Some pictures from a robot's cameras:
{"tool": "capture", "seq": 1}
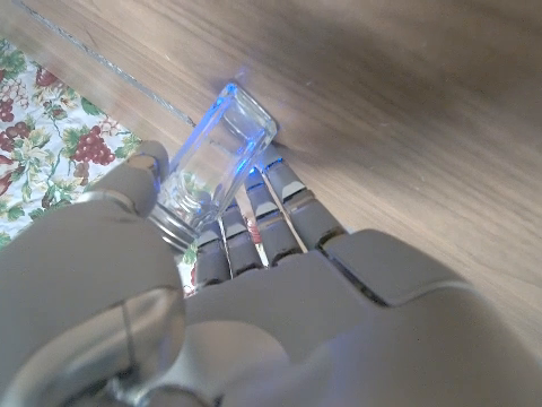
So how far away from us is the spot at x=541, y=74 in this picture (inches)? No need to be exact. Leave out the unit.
3
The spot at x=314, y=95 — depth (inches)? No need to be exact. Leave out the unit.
5
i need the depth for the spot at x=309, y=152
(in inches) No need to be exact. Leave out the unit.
6
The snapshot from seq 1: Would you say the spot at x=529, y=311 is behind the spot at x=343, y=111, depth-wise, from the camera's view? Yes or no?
yes
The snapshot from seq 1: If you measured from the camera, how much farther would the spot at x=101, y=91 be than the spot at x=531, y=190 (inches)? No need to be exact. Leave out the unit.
11
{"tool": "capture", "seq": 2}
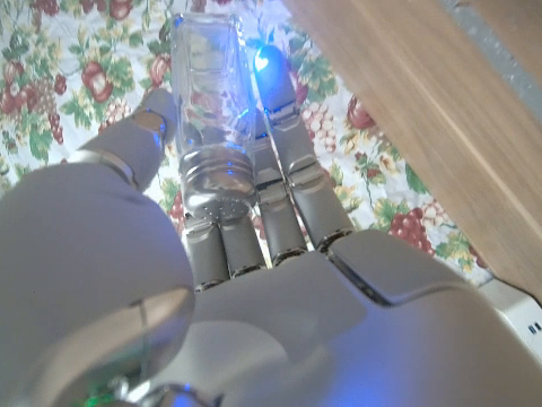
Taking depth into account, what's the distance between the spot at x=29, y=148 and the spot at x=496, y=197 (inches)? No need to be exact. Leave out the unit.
35
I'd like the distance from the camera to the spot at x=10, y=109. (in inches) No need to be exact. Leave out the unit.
22
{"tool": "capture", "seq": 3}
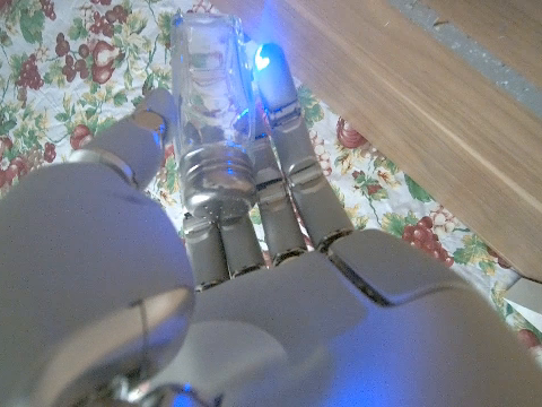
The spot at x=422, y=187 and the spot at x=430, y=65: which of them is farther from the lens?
spot at x=422, y=187
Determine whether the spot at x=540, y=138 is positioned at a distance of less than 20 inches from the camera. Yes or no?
yes
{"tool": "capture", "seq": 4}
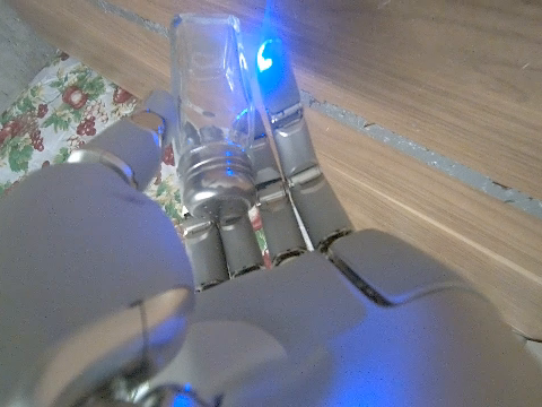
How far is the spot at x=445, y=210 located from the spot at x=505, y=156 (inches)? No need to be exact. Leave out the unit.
4
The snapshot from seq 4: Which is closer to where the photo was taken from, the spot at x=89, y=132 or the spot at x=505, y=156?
spot at x=505, y=156
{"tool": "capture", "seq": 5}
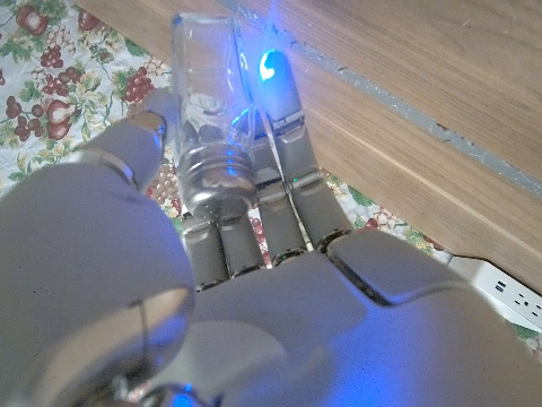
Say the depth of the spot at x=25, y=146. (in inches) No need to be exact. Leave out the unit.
21
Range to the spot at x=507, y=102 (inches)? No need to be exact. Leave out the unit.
9
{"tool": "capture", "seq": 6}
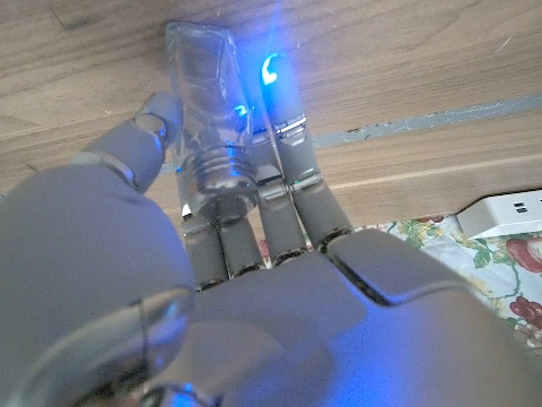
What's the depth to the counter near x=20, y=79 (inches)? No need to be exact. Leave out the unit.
6
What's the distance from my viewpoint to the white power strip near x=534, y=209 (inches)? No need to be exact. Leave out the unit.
16
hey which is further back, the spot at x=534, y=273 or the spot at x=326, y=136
spot at x=534, y=273
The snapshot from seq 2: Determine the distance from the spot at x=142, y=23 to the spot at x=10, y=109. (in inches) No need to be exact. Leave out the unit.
16
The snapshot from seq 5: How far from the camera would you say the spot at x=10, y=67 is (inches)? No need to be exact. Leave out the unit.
22
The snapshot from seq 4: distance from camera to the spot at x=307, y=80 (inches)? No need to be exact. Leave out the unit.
10
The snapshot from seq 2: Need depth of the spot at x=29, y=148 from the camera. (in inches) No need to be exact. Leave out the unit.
22
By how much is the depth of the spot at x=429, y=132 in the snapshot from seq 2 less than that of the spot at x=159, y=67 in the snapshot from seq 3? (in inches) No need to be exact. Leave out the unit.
6
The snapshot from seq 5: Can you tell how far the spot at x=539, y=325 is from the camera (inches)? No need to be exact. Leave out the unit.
18
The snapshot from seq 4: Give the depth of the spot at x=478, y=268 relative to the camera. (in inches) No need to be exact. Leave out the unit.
14
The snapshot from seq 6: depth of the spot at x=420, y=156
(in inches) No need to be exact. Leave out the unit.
12
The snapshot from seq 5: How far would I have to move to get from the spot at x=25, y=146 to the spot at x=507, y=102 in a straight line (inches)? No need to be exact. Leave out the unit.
32
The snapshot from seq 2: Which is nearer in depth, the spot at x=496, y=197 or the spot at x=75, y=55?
spot at x=496, y=197
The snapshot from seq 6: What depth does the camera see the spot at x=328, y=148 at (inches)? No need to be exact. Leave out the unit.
10
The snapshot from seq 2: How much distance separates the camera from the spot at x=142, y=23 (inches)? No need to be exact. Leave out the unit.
20
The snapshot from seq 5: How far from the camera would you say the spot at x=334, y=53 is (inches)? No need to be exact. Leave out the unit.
11
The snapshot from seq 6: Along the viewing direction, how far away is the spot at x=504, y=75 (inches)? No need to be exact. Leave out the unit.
9
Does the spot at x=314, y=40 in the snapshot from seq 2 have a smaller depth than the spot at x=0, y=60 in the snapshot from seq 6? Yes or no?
no
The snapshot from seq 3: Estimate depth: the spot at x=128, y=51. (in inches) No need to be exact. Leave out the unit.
21
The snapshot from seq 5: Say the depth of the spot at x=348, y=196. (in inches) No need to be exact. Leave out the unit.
21
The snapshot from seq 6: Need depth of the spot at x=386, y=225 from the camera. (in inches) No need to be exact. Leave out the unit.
19
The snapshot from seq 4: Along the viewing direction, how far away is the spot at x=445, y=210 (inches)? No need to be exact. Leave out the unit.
12
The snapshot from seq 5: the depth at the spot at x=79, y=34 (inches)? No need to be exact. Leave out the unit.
22
